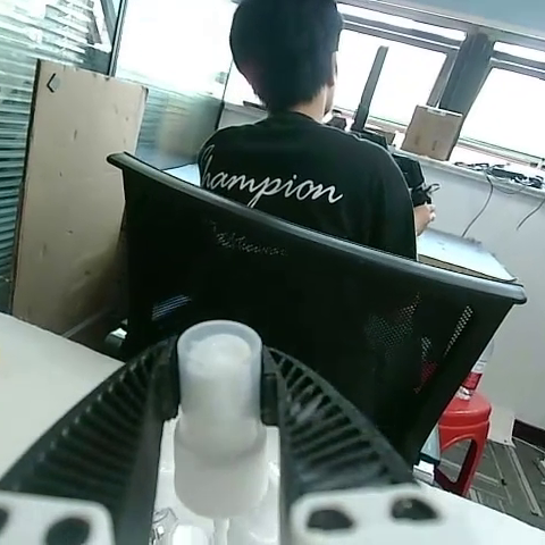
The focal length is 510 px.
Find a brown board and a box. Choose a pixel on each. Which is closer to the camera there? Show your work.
Brown board: at (85, 112), depth ≈ 143.8 cm
Box: at (433, 130), depth ≈ 198.0 cm
Compare the depths: 143.8 < 198.0
Closer to the camera: brown board
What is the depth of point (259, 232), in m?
0.621
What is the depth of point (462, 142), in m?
2.082
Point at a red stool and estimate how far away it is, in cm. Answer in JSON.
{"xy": [466, 419], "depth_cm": 152.3}
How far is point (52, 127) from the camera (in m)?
1.345
